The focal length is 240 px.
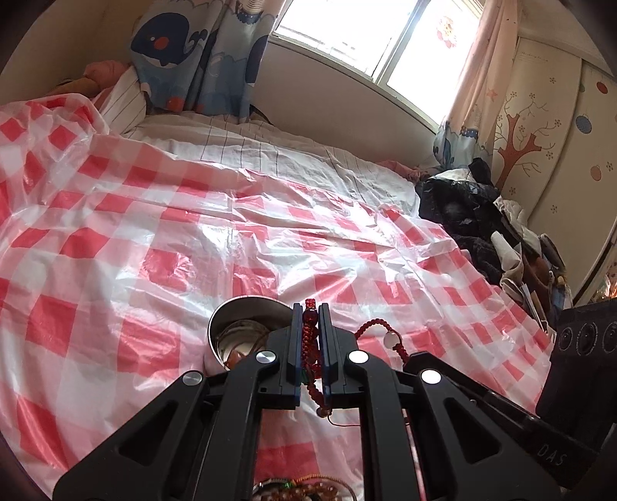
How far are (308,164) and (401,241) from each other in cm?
37.5

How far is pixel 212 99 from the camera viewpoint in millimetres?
672

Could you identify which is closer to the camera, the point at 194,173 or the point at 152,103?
the point at 194,173

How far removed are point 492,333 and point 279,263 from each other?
46.5 centimetres

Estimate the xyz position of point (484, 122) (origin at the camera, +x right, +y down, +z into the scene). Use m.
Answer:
(0.965, -0.697, 0.876)

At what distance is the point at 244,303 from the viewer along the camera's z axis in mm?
215

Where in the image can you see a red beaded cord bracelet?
(309, 340)

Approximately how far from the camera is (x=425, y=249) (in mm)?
557

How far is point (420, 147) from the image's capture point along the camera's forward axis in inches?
46.68

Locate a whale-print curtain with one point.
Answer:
(200, 57)

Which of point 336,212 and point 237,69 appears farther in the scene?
point 237,69

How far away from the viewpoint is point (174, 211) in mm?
311

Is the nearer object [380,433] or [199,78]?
[380,433]

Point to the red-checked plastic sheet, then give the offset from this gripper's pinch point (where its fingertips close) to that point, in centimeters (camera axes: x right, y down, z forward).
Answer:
(154, 246), offset (-18.4, -4.1, 11.7)

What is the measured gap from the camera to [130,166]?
34.3cm

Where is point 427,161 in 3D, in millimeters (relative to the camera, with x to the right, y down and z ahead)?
(731, -539, 1226)

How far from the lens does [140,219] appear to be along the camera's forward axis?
0.27 metres

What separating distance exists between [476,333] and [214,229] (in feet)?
1.62

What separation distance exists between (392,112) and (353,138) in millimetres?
282

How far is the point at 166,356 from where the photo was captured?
161mm

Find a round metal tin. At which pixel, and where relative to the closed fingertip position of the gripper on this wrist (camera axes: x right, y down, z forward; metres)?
(239, 330), offset (-0.064, 0.043, 0.086)
